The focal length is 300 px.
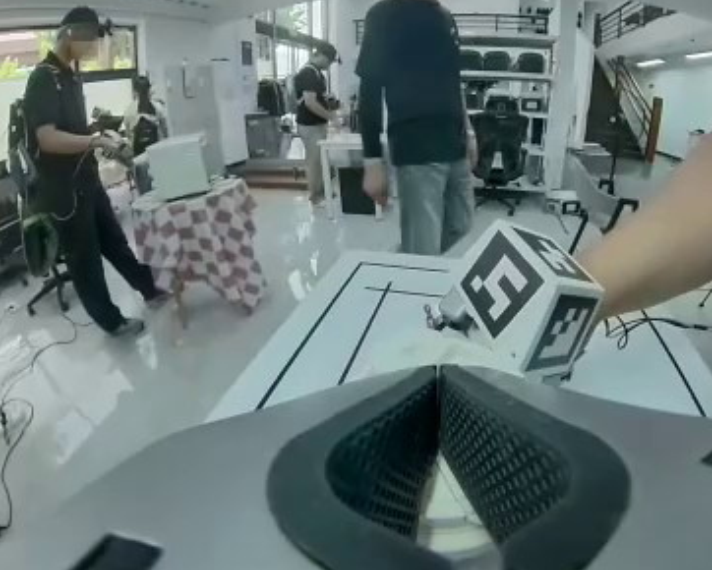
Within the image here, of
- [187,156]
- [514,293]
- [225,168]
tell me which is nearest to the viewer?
[514,293]

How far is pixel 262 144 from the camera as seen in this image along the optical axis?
5370mm

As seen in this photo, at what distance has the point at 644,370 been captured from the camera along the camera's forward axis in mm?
292

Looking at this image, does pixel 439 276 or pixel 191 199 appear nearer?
pixel 439 276

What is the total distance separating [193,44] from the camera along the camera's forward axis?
3704mm

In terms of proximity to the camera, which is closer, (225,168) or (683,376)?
(683,376)

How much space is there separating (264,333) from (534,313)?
1739 millimetres

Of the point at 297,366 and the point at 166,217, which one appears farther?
the point at 166,217

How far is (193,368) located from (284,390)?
145.5 centimetres

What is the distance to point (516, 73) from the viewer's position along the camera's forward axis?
2.43 meters

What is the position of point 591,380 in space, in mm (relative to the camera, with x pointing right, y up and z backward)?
(295, -141, -313)

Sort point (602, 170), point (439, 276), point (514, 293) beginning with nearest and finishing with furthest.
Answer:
point (514, 293) < point (439, 276) < point (602, 170)

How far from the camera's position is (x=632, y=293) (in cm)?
18.3

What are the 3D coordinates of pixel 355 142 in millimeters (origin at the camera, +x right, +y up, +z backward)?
(-55, 1353, -2680)

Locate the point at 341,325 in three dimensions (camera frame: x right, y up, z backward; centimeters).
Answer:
(-2.3, -6.1, -46.4)

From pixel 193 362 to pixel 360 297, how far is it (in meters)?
1.47

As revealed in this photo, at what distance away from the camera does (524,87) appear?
2723 mm

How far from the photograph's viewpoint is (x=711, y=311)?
1.20m

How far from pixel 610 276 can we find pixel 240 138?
19.669 ft

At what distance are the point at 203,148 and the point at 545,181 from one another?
385.5 cm

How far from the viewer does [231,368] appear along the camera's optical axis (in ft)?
5.12

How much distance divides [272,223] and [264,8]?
3546 mm

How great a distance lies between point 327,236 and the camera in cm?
278.2
